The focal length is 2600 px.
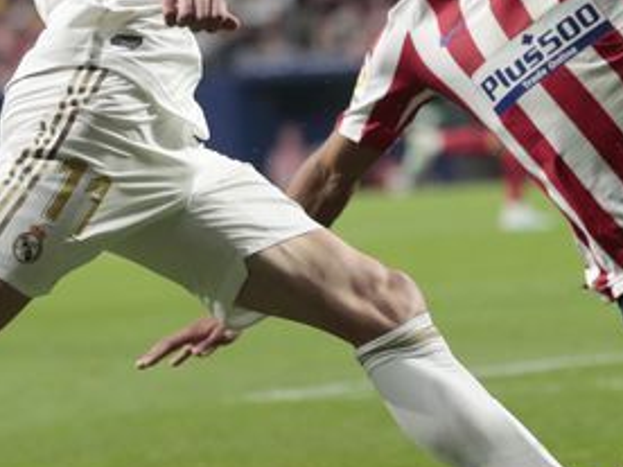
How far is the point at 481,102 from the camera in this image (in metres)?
6.34

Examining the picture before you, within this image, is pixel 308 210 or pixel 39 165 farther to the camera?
pixel 308 210

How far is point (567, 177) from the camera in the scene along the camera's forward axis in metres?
6.23

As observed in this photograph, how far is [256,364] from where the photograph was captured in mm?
12321

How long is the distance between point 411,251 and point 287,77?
47.4 feet

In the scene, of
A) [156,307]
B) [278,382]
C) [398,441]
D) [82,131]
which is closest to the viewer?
[82,131]

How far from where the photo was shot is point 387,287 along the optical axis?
5592 millimetres

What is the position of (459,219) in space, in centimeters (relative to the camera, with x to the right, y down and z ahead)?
(136, -12, 2384)

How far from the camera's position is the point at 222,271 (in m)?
5.60

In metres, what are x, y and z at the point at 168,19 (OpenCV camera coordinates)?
(-0.25, -0.38, 4.54)

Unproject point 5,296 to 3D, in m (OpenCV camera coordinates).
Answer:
(-0.65, 0.13, 5.50)

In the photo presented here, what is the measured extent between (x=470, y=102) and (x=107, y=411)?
469 centimetres

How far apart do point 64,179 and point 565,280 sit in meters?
11.0

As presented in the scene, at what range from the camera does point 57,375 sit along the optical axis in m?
12.4

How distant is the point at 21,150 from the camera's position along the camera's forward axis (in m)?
5.38

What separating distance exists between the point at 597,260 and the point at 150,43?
1.46m

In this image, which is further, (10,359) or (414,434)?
(10,359)

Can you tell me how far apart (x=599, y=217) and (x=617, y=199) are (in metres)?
0.06

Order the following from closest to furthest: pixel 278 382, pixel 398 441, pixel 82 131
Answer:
pixel 82 131 < pixel 398 441 < pixel 278 382

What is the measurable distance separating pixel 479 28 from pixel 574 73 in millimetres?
268

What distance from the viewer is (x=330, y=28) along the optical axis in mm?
34718

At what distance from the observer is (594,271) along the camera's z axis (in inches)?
250

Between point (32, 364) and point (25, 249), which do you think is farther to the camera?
point (32, 364)
